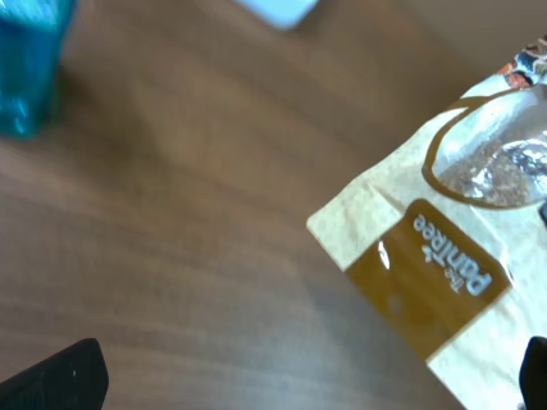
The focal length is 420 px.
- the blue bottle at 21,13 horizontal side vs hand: left
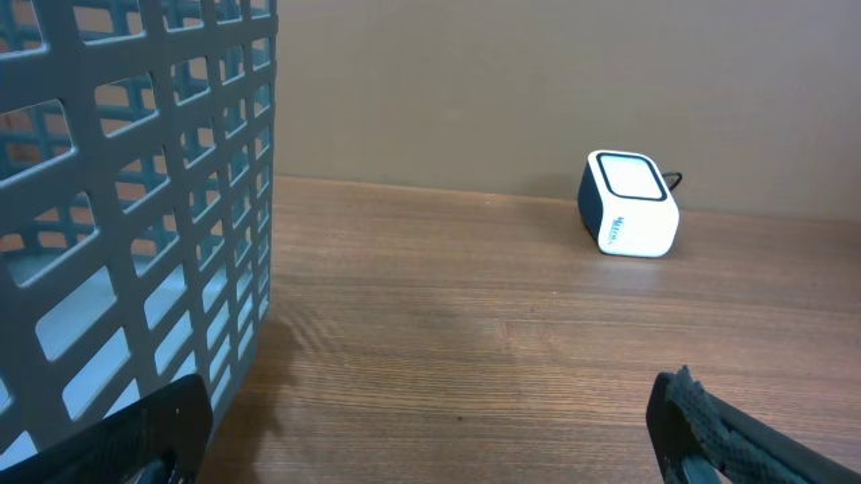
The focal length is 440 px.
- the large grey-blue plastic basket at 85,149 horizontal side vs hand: left
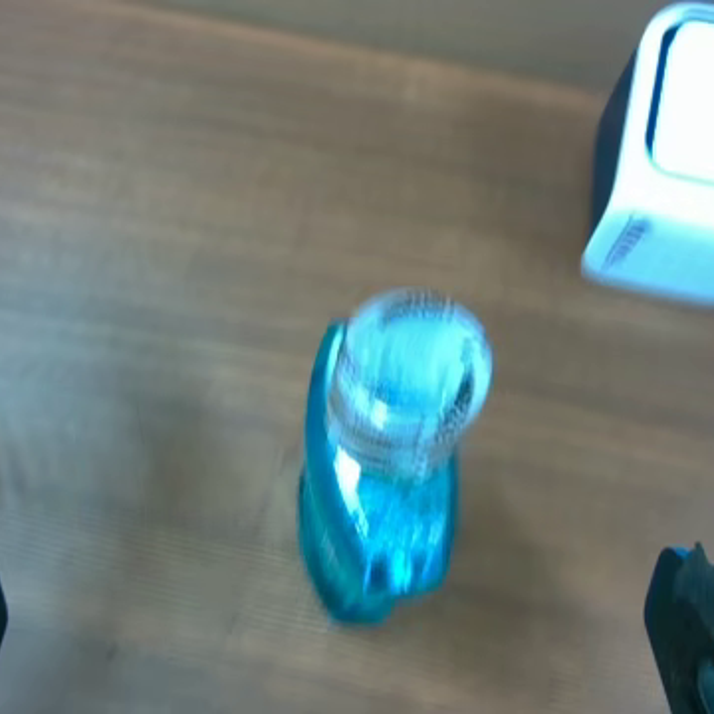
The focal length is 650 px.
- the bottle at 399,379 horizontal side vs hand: right
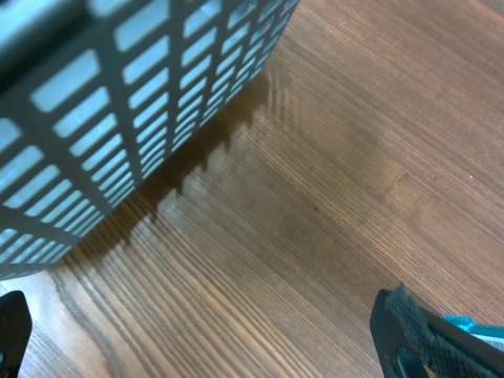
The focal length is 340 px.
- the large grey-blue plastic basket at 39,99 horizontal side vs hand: left
